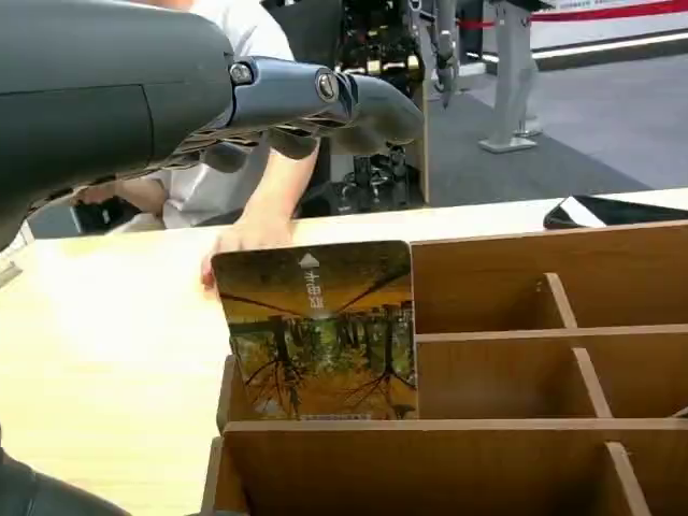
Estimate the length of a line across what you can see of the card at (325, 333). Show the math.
Real size: about 5.0 cm
Edge pixels: (229, 339), (412, 328)
Apparent size = sqrt((412 - 229)^2 + (339 - 328)^2) = 183 px
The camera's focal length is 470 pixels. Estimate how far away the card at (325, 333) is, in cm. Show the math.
Distance from the camera = focal length * real size / apparent size = 470 * 5.0 / 183 = 12.8 cm
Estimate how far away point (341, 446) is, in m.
0.117
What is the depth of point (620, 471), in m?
0.100
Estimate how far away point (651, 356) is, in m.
0.118
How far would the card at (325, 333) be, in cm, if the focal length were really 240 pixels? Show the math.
Distance from the camera = focal length * real size / apparent size = 240 * 5.0 / 183 = 6.6 cm
